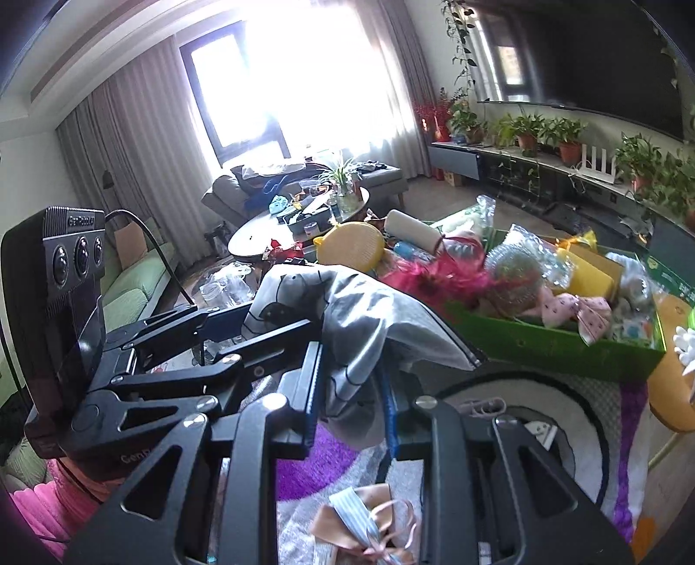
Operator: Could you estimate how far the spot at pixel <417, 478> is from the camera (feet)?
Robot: 0.7
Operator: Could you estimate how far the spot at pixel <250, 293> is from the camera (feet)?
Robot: 2.8
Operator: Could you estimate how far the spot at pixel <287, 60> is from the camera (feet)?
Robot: 5.8
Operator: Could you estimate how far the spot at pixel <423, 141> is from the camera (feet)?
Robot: 7.3
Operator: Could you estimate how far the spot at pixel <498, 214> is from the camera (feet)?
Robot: 5.0
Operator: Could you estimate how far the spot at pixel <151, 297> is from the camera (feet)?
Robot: 5.2
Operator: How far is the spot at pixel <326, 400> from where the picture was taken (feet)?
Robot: 0.3
